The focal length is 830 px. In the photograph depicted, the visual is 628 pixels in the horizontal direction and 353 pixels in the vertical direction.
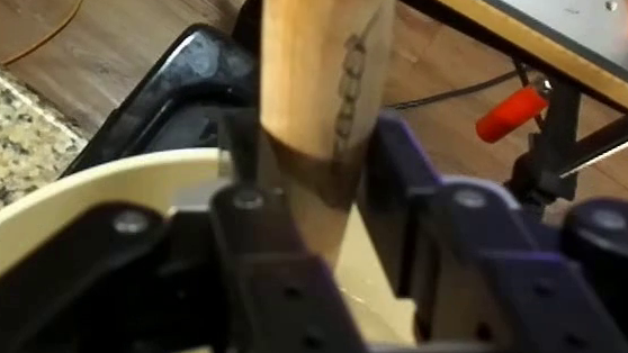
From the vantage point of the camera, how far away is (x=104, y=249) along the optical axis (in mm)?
112

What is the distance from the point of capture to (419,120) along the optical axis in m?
1.488

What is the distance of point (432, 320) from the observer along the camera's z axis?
5.35 inches

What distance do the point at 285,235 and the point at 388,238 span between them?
0.124 feet

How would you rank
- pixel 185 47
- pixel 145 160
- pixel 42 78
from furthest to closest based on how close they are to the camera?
pixel 42 78 → pixel 185 47 → pixel 145 160

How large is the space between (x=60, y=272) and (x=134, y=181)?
5.80 inches

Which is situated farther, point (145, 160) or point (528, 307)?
point (145, 160)

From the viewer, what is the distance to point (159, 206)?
0.858 ft

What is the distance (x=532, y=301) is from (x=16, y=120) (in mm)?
364

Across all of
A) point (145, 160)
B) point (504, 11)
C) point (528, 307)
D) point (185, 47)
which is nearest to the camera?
point (528, 307)

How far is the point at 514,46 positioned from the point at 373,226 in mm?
368

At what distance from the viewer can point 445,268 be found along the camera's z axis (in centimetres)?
12.6

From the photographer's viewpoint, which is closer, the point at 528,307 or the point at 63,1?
the point at 528,307

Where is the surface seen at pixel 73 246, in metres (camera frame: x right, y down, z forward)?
(-0.033, 0.010, 0.113)

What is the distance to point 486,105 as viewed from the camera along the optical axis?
1.532 m

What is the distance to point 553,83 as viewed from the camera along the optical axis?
0.572 m

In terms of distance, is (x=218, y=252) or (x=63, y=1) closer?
(x=218, y=252)

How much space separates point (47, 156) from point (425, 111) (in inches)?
44.64

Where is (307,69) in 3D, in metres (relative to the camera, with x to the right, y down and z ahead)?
(-0.001, -0.019, 0.149)

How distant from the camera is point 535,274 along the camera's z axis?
0.109m

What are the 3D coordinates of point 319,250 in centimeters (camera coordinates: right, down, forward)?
(0.1, 1.5, 17.2)

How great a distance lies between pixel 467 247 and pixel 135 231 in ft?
0.150

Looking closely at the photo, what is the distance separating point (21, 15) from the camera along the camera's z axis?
4.350ft
